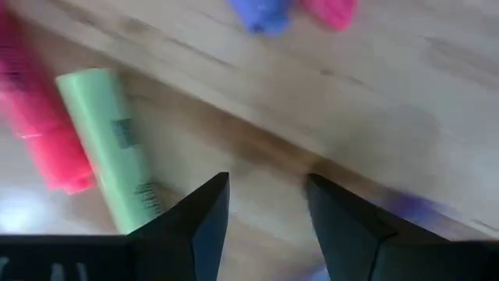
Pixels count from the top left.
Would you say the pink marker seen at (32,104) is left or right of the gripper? left
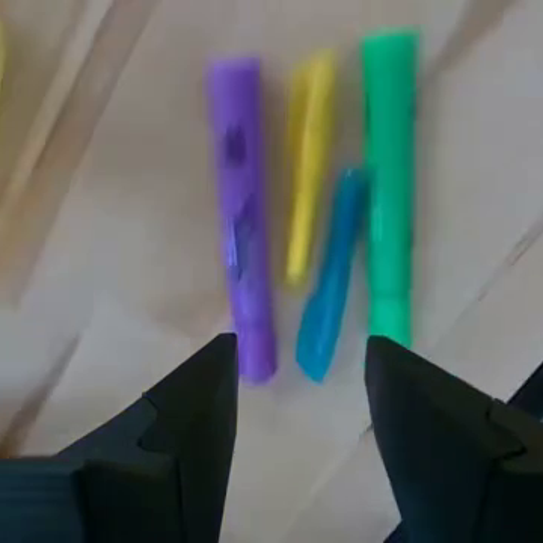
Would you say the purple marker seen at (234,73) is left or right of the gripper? left
